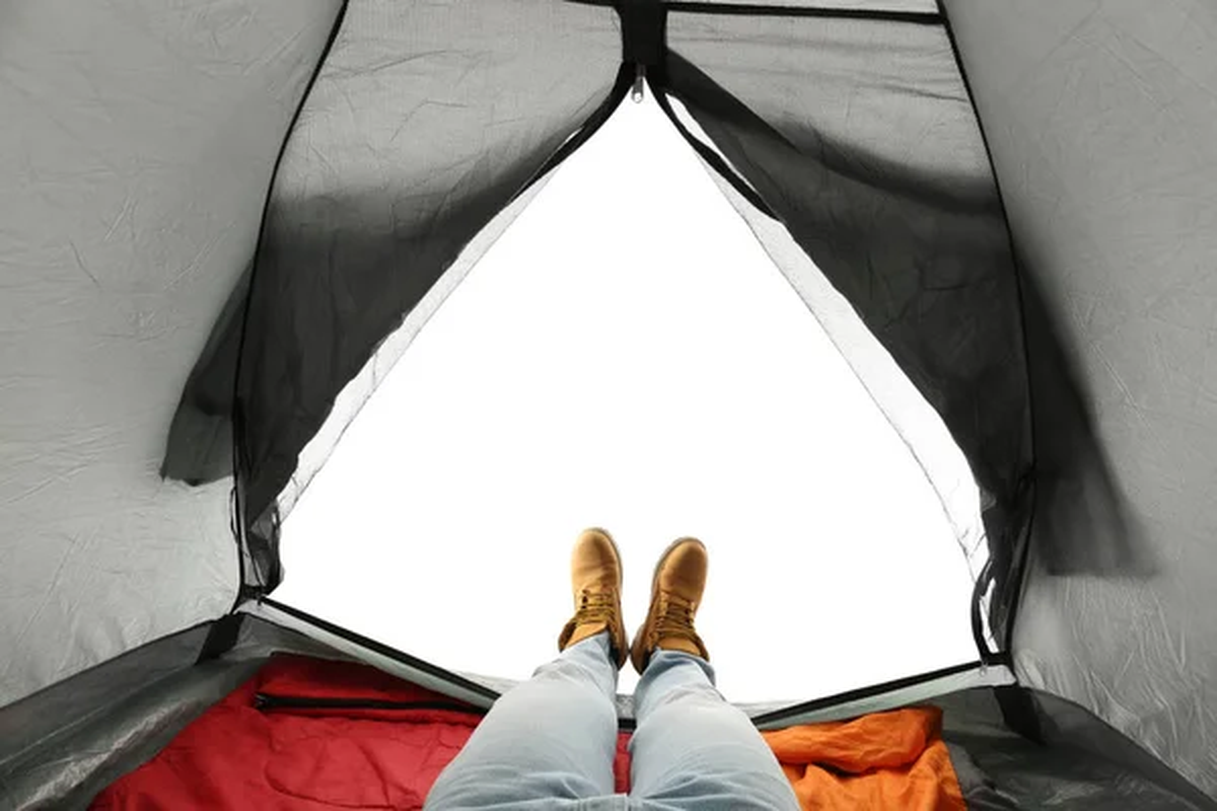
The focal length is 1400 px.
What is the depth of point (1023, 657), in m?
2.15
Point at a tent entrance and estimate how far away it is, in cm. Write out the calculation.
Location: (639, 451)
Edges: (323, 432), (974, 511)
Size in the image = sqrt((974 - 323)^2 + (511 - 432)^2) = 656 px
Real size ≈ 116.8 cm
Depth = focal length * real size / size in the image = 1400 * 116.8 / 656 = 249.3 cm
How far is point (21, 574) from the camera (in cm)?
184.5
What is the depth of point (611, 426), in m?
2.54
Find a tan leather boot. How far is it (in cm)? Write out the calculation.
Location: (595, 593)
Edges: (593, 530), (619, 668)
Size in the image = sqrt((619 - 593)^2 + (668 - 530)^2) = 140 px
Real size ≈ 23.8 cm
Depth = focal length * real size / size in the image = 1400 * 23.8 / 140 = 238.0 cm
